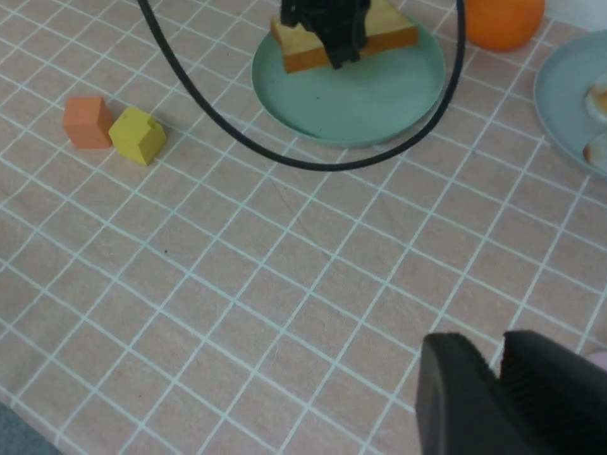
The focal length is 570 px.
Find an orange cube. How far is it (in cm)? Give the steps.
Position in the image: (87, 122)
Edge pixels: (88, 97), (88, 148)
Size in the image = 148 - 97 = 51 px
Real size ≈ 4.9 cm
Depth = focal length · real size / size in the image = 570 · 4.9 / 51 = 54.8 cm
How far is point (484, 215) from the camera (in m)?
0.490
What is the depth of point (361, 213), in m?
0.501
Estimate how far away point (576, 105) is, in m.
0.533
